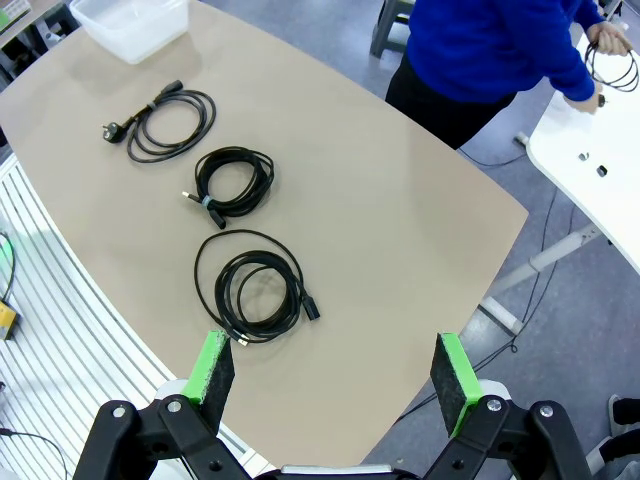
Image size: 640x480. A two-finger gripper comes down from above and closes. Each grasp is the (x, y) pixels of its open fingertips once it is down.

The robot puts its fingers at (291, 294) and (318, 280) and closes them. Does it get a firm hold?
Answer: No

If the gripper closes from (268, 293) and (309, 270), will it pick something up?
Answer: Yes

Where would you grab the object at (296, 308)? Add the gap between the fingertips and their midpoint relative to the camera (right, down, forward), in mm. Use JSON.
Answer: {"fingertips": [[266, 307], [312, 287]], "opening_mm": 73, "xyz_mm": [-45, 71, 515]}

